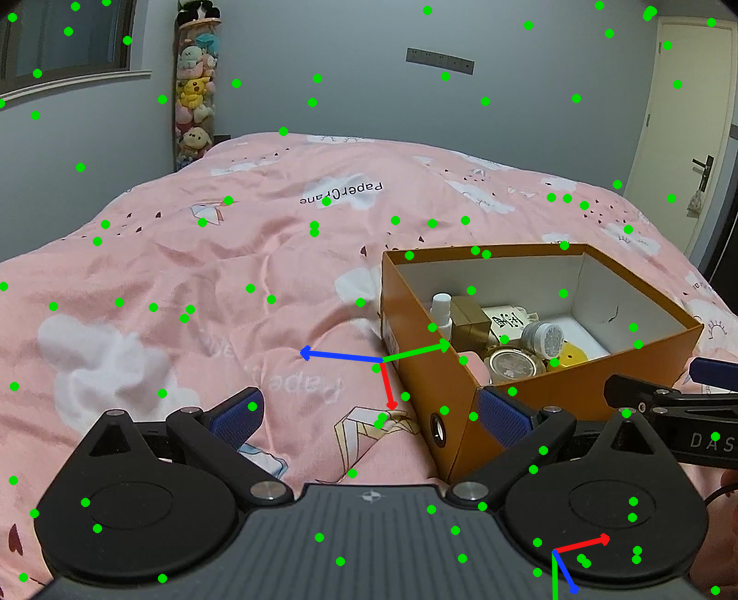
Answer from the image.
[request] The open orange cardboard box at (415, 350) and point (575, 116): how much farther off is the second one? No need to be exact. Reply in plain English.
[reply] Along the optical axis, point (575, 116) is offset behind the open orange cardboard box at (415, 350) by 1528 millimeters.
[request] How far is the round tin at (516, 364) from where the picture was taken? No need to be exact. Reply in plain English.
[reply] The z-distance from the camera to the round tin at (516, 364) is 327 millimeters.
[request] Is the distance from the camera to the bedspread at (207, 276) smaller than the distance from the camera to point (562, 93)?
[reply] Yes
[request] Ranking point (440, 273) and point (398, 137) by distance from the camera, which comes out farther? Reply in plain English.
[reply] Checking point (440, 273) against point (398, 137), the farther from the camera turns out to be point (398, 137).
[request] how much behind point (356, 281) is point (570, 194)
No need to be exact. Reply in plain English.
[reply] Seen from the camera, point (570, 194) lies further off than point (356, 281) by about 617 millimeters.
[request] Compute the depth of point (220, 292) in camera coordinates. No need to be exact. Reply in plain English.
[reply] Seen from the camera, point (220, 292) lies at a depth of 351 millimeters.
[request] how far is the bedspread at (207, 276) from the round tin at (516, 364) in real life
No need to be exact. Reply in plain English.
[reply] Measured point to point, the round tin at (516, 364) and the bedspread at (207, 276) are 341 millimeters apart.
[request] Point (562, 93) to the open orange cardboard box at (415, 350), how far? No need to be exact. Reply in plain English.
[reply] As the crow flies, point (562, 93) to the open orange cardboard box at (415, 350) is 2431 millimeters.
